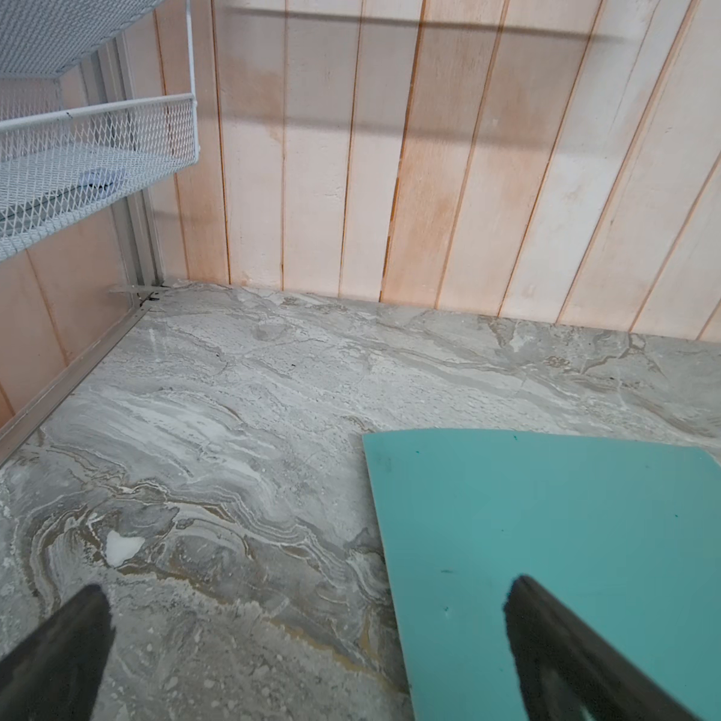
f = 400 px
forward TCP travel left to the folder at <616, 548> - 99mm
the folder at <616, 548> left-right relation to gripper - Right
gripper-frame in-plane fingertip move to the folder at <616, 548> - 178mm to the right, 98mm down
